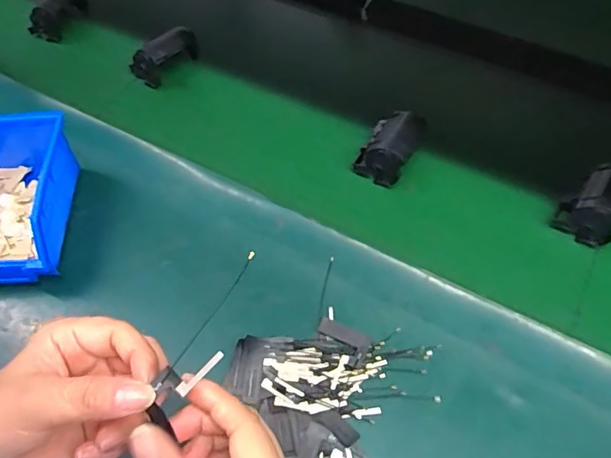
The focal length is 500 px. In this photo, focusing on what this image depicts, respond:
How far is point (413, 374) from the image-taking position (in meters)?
0.394

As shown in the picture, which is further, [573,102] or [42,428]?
[573,102]

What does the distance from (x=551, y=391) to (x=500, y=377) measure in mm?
36

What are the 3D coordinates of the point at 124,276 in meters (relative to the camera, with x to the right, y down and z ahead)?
(-0.163, 0.042, 0.441)

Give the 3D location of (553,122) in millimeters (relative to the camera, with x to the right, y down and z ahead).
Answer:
(276, -119, 587)

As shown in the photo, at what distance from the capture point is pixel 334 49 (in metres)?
0.633

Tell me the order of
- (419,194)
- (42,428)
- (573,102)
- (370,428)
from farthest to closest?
1. (573,102)
2. (419,194)
3. (370,428)
4. (42,428)

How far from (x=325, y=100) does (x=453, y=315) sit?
1.079 ft

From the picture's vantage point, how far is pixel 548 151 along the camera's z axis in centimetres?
59.7

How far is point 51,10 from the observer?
0.596 metres

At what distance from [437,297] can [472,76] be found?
1.000 ft

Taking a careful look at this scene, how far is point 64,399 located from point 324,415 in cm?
20.5

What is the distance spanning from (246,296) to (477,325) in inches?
7.52

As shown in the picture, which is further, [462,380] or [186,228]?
[186,228]

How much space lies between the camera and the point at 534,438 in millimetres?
374

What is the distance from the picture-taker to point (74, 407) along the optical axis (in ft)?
0.729

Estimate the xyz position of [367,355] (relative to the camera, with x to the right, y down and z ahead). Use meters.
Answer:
(0.048, 0.099, 0.396)

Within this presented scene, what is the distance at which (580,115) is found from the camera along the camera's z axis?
579 mm

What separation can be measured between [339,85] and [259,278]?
0.301m

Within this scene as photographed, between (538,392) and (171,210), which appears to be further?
(171,210)

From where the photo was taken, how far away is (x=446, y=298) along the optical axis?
0.424 metres

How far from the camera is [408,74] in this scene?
61.6cm

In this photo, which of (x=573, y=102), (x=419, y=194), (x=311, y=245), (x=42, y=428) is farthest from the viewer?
(x=573, y=102)
